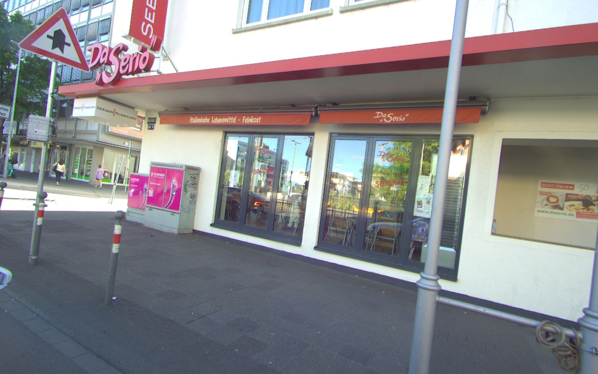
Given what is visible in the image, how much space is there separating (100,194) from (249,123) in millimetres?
17001

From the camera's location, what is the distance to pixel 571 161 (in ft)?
20.0

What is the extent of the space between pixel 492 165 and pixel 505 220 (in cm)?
219

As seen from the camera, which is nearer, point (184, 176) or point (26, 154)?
point (184, 176)

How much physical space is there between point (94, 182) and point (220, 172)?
19.3 m

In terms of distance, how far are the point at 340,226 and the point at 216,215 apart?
321 cm

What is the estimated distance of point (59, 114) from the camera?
27902 millimetres

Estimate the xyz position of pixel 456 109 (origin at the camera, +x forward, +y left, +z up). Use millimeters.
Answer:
(2008, -1018, 539)

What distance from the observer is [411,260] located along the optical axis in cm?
608

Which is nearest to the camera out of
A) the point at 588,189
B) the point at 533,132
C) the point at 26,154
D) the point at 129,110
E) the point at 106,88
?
the point at 533,132

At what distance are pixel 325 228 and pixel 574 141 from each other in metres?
4.28

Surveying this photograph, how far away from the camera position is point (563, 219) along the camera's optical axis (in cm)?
608

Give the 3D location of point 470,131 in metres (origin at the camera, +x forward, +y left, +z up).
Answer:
(5.18, -2.87, 1.04)

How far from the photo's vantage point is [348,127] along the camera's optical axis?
6199 millimetres

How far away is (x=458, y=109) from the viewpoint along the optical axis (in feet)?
6.58

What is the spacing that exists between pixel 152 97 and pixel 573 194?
9622 mm

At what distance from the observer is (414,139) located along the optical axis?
18.6ft

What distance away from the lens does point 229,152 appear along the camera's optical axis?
819cm

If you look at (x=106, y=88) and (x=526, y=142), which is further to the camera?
(x=106, y=88)

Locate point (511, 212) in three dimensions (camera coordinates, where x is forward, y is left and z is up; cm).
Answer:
(651, -447, -35)

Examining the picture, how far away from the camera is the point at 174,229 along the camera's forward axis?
7.79m

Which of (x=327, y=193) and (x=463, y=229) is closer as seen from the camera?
(x=463, y=229)

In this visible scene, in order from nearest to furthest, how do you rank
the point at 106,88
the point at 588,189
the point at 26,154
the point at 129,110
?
the point at 588,189 → the point at 106,88 → the point at 129,110 → the point at 26,154
